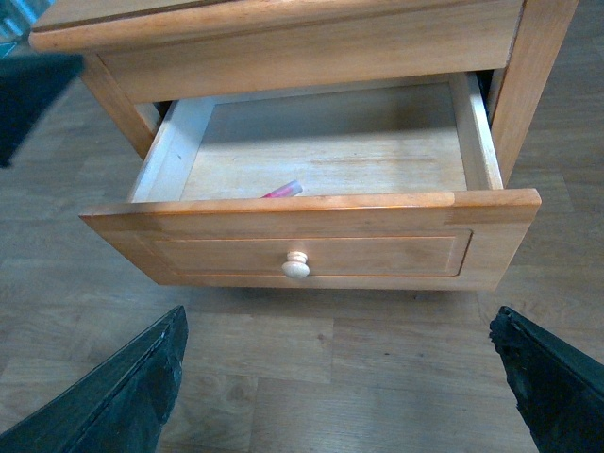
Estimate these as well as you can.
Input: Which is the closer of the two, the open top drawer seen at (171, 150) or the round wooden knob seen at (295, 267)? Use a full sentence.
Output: The nearer to the camera, of the open top drawer seen at (171, 150) and the round wooden knob seen at (295, 267), is the round wooden knob.
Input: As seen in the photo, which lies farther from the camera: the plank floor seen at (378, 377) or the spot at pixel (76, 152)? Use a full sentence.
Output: Of the plank floor seen at (378, 377) and the spot at pixel (76, 152), the one farther from the camera is the spot at pixel (76, 152).
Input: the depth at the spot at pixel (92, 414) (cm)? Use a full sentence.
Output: In camera coordinates, the spot at pixel (92, 414) has a depth of 6.2 cm.
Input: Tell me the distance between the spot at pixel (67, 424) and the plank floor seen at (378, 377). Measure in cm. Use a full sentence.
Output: The real-world distance between the spot at pixel (67, 424) and the plank floor seen at (378, 377) is approximately 58.1 cm.
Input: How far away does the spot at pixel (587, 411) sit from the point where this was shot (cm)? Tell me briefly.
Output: The spot at pixel (587, 411) sits 7.0 cm from the camera.
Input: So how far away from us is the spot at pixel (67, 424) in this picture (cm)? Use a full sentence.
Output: Seen from the camera, the spot at pixel (67, 424) lies at a depth of 6.0 cm.
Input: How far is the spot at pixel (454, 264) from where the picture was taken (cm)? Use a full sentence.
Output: From where the picture was taken, the spot at pixel (454, 264) is about 33.2 cm away.
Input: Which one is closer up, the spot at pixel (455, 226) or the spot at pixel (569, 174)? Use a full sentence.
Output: Between the spot at pixel (455, 226) and the spot at pixel (569, 174), the one that comes first in depth is the spot at pixel (455, 226).
